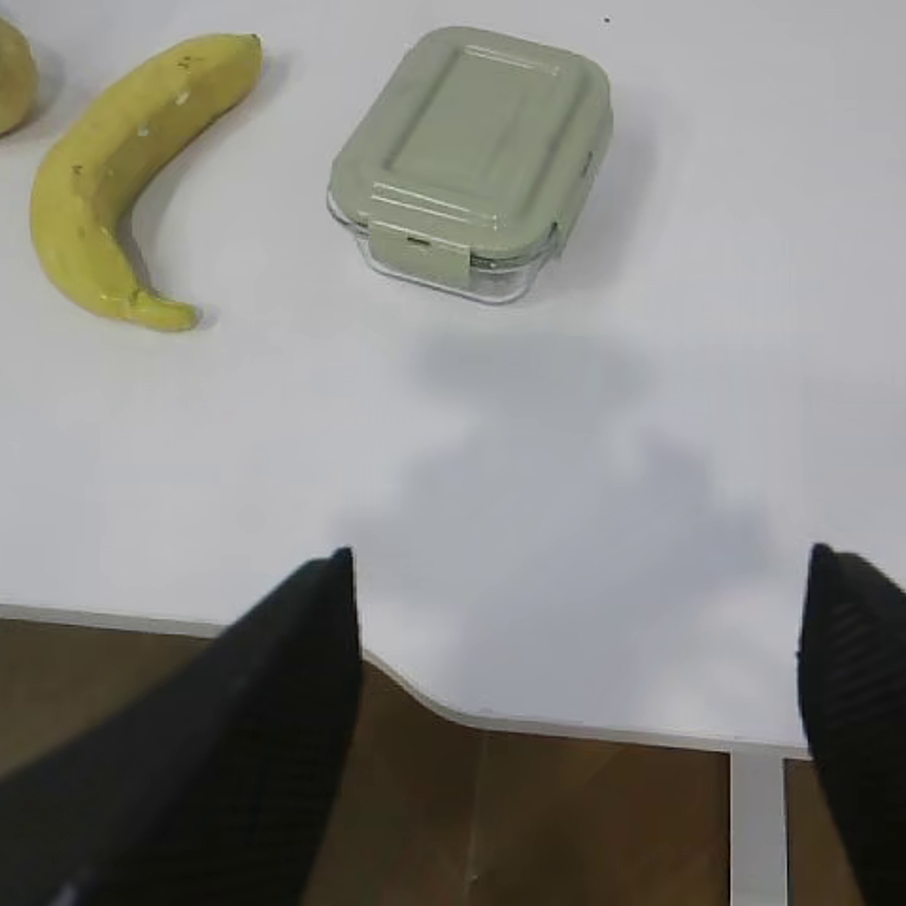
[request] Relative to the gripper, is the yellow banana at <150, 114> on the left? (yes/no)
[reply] yes
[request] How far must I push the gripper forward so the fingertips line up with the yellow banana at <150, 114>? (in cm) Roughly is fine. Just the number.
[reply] 37
